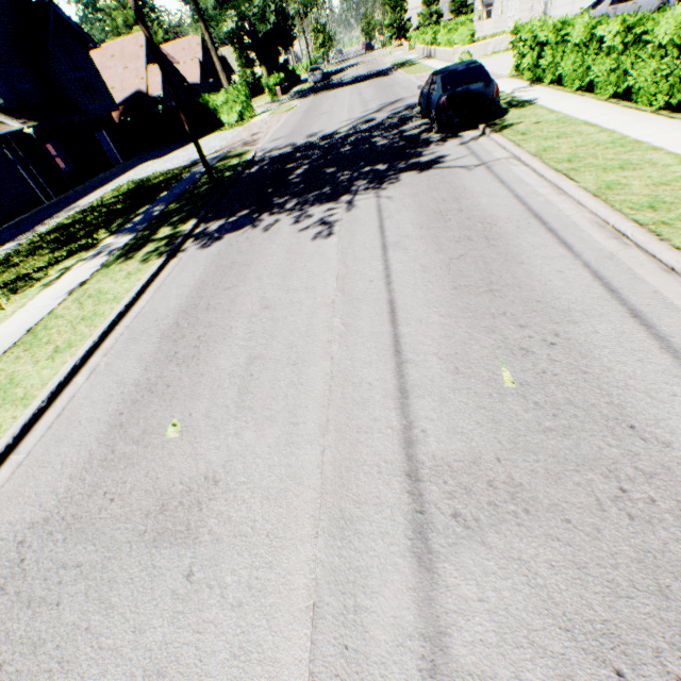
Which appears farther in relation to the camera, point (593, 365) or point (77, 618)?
point (593, 365)

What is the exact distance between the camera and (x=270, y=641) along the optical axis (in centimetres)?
242

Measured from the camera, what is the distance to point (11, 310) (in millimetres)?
8430

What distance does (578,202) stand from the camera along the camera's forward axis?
19.9 feet

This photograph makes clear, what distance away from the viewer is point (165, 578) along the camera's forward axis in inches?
114

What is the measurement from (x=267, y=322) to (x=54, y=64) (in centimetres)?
2739

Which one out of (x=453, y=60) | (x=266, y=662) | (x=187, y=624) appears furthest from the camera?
(x=453, y=60)

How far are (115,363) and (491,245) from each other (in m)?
6.50

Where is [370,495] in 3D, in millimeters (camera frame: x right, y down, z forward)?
(270, 1376, 3027)

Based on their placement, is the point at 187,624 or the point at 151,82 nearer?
the point at 187,624

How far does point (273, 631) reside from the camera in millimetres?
2455

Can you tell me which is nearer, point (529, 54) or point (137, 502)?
point (137, 502)

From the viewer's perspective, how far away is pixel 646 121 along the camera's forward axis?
7879 mm

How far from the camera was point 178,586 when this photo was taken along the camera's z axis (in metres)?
2.83

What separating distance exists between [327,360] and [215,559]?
2.41 metres

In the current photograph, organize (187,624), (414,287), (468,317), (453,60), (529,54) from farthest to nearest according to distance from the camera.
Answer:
(453,60), (529,54), (414,287), (468,317), (187,624)

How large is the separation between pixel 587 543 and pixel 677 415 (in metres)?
1.50

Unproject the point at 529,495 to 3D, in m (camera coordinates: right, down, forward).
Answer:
(1.52, 1.25, 2.75)

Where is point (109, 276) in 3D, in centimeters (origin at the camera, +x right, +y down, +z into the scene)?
(-568, -158, 835)

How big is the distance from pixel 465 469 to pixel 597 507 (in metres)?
0.95

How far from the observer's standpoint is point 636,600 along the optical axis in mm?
2158

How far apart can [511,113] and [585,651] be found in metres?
13.6

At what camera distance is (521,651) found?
2102 millimetres
